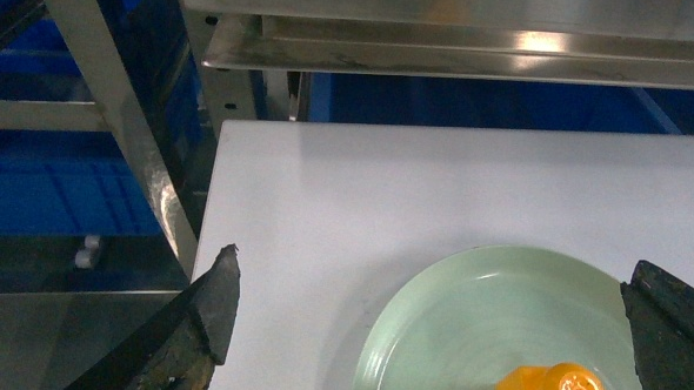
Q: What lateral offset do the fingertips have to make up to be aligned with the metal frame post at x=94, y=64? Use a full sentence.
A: With respect to the gripper tips, the lateral displacement of the metal frame post at x=94, y=64 is 0.247 m left.
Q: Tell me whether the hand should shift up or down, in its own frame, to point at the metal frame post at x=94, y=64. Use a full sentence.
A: For pointing at the metal frame post at x=94, y=64, the required vertical shift in the gripper's own frame is down.
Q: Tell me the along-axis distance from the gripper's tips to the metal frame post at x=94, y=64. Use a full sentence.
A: The along-axis distance from the fingertips to the metal frame post at x=94, y=64 works out to 0.309 m.
